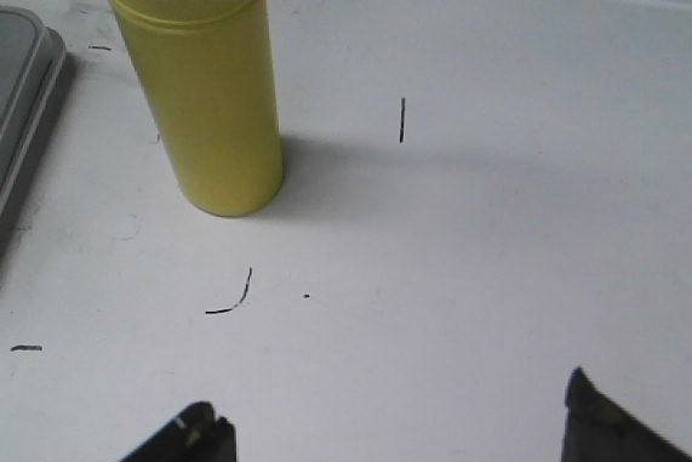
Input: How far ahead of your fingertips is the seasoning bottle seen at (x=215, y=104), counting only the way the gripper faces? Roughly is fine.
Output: 19 centimetres
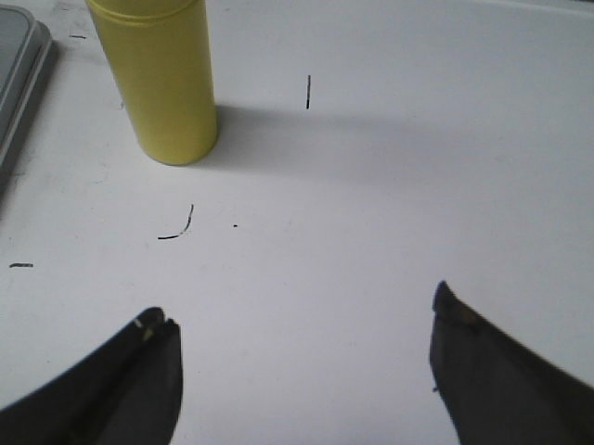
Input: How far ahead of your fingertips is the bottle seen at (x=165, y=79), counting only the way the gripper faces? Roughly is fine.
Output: 19 centimetres
